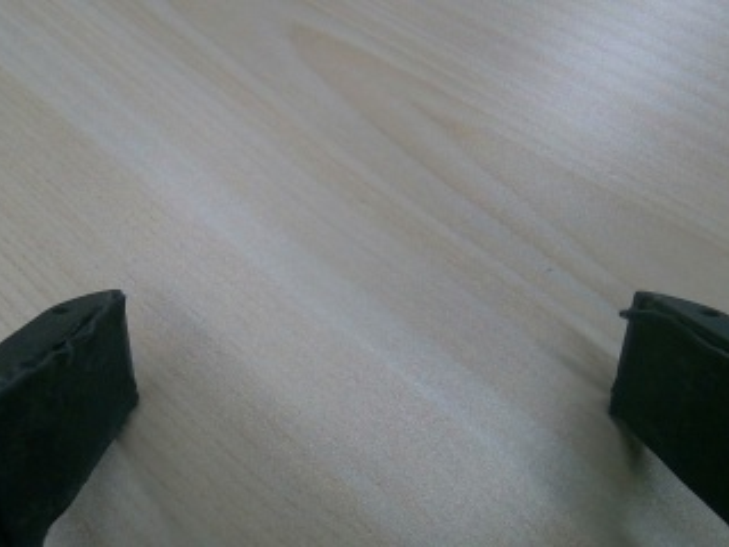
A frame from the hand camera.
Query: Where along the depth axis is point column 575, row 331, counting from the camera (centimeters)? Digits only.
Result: 11.3
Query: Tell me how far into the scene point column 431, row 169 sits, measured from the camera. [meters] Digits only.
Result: 0.130
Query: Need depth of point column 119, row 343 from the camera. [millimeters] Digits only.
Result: 77
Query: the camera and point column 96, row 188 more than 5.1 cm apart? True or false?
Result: True.
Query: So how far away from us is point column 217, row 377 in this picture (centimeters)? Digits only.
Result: 10.3
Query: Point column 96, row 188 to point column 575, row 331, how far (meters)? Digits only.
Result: 0.120
